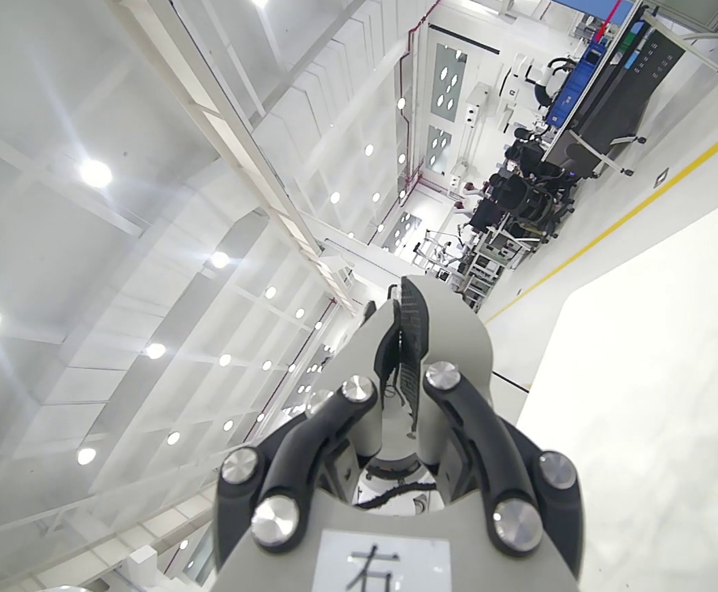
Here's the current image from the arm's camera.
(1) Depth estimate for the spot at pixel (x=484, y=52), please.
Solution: The spot at pixel (x=484, y=52) sits 5.34 m from the camera.
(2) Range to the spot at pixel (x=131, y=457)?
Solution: The estimated depth of the spot at pixel (x=131, y=457) from the camera is 4.64 m.
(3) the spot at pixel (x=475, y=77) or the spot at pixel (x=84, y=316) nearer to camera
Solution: Of the spot at pixel (x=475, y=77) and the spot at pixel (x=84, y=316), the camera is closer to the spot at pixel (x=84, y=316).
